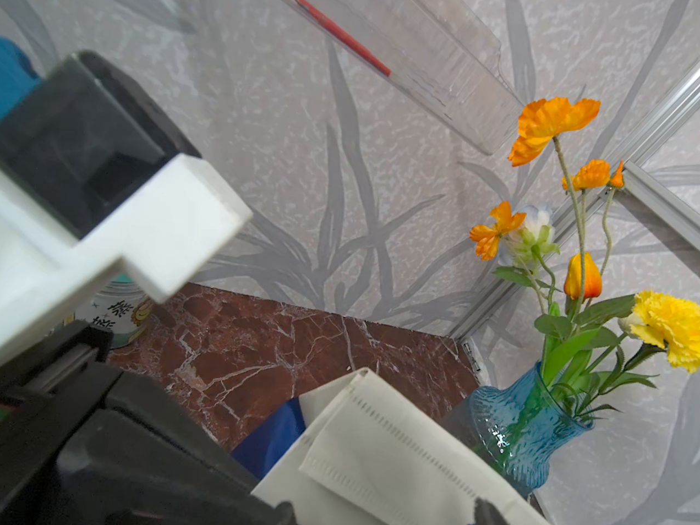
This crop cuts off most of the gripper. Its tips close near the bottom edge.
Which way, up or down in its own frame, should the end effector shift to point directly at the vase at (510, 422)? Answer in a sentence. It's down.
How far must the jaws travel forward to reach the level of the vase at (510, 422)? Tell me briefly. About 10 inches along the axis.
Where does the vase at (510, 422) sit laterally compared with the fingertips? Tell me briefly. 6 inches to the right, approximately.
